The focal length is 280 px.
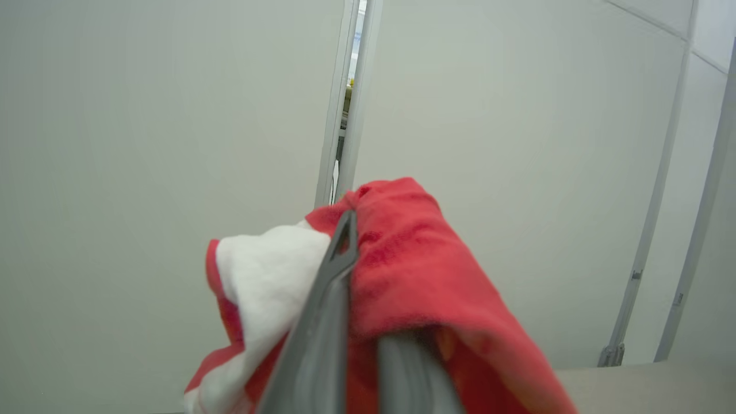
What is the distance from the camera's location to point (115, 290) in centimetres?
53.2

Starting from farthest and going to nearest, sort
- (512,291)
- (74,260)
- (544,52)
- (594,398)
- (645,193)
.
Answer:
(645,193) > (512,291) > (544,52) > (74,260) > (594,398)

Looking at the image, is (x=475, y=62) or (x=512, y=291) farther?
(x=512, y=291)

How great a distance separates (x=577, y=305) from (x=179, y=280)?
116.0 cm

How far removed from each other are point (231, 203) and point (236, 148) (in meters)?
0.112

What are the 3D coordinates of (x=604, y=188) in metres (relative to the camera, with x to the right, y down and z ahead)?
(0.756, -0.052, 0.869)

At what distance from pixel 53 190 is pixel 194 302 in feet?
1.056

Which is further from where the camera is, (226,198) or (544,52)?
(544,52)

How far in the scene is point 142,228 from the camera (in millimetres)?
530

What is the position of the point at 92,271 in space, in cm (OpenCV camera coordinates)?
(-51.9, 12.7, 51.5)

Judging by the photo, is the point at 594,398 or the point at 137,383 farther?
the point at 137,383

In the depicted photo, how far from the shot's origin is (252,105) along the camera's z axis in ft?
1.814

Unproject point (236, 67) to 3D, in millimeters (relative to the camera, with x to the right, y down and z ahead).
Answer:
(-247, -264, 534)

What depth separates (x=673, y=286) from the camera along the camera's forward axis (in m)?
0.935

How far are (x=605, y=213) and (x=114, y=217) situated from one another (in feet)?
4.279

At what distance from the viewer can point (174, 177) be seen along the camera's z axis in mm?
533

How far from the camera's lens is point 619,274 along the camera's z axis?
96.6 centimetres

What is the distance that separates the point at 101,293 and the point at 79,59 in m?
0.429

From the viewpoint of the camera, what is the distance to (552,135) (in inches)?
30.30

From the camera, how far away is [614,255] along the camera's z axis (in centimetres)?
94.0

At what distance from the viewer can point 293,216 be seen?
60.9cm

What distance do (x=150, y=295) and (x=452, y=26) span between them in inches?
34.13

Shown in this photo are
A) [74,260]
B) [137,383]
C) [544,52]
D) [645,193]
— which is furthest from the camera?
[645,193]
